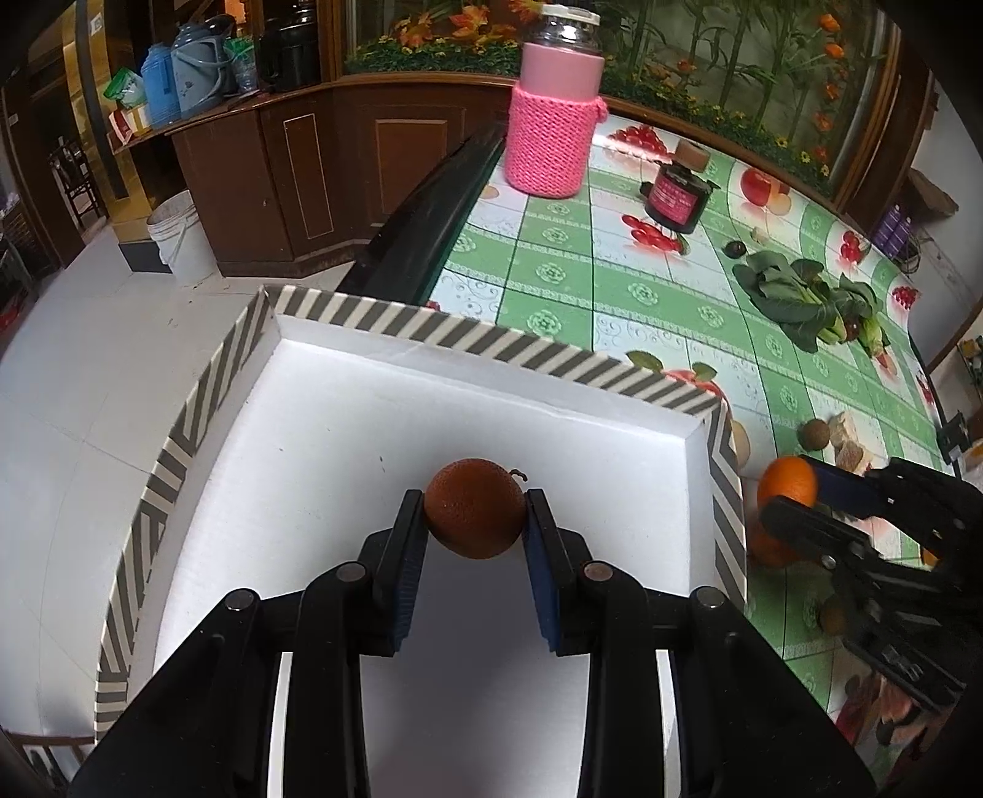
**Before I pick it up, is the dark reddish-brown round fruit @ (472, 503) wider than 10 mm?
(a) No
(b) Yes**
(b)

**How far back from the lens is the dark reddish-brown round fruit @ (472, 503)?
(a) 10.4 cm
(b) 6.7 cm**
(a)

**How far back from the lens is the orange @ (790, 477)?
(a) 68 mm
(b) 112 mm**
(b)

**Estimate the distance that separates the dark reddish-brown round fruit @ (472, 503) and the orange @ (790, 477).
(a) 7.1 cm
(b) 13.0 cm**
(b)

